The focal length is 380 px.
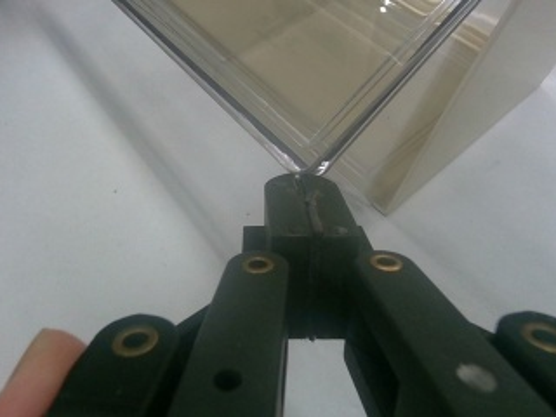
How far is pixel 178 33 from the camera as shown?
24.8cm

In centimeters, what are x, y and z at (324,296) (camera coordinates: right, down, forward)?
(1.0, 2.0, 8.5)

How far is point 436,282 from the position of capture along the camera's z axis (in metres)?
0.17

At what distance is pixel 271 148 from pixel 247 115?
0.01 meters

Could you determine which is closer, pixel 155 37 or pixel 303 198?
pixel 303 198

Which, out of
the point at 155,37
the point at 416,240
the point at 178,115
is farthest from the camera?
the point at 178,115

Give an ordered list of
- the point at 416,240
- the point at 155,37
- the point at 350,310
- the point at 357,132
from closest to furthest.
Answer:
the point at 350,310
the point at 357,132
the point at 155,37
the point at 416,240

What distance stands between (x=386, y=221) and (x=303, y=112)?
0.08 meters

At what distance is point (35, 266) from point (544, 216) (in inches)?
9.71

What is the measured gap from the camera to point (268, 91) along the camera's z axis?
0.22 meters

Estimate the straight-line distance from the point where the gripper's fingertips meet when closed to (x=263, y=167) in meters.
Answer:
0.09

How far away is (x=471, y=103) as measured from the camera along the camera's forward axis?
0.15 m

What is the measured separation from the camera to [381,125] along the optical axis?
203mm

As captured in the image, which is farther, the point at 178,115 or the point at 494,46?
the point at 178,115

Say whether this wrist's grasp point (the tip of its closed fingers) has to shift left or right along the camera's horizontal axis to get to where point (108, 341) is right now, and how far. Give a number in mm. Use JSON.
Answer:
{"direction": "left", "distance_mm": 33}

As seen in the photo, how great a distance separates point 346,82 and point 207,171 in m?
0.10

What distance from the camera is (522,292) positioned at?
0.541 ft

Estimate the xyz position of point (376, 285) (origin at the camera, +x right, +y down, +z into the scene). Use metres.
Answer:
(0.018, 0.014, 0.069)

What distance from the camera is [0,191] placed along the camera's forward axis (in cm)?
20.3

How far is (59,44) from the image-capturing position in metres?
0.26

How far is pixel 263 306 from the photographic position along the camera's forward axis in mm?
64

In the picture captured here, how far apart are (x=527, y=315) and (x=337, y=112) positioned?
0.16 metres

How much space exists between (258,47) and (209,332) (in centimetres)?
21.5

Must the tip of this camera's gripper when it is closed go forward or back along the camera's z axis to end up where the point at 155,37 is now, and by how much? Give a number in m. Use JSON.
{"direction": "forward", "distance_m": 0.026}

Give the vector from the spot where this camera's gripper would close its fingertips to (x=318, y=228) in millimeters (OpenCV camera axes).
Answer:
(3, -2, -27)

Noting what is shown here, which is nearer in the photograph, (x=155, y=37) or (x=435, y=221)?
(x=155, y=37)

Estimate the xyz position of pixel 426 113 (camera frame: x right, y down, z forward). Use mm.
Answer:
(80, -51, 205)
